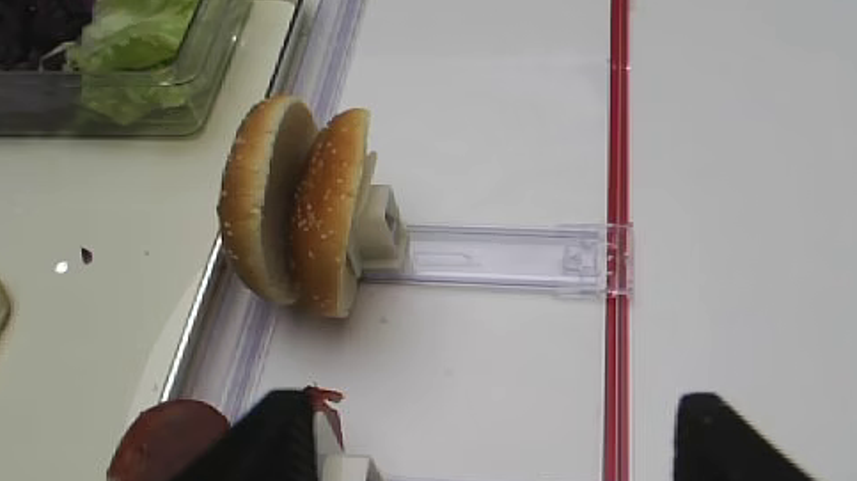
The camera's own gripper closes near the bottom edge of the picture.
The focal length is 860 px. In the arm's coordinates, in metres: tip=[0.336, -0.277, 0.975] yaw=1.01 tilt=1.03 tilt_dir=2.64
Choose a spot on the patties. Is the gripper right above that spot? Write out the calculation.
Patties: pixel (164, 451)
Going straight down, the gripper lands: below the image
Error right in the image: about -0.132 m
Error up in the image: about 0.075 m
Image right, in the arm's axes = (cos(yaw), sin(yaw)) = (cos(1.01), sin(1.01)) = (0.532, 0.847)
Image up, in the arm's axes = (-sin(yaw), cos(yaw)) = (-0.847, 0.532)
Move = error right * image right + error up * image up = -0.132 * (0.532, 0.847) + 0.075 * (-0.847, 0.532) = (-0.134, -0.072) m
New position = tip + move = (0.336, -0.277) + (-0.134, -0.072) = (0.202, -0.349) m
Length of the move = sqrt((-0.134)^2 + (-0.072)^2) = 0.152 m
Lined up (within 0.02 m)? 0.152 >= 0.02, so no
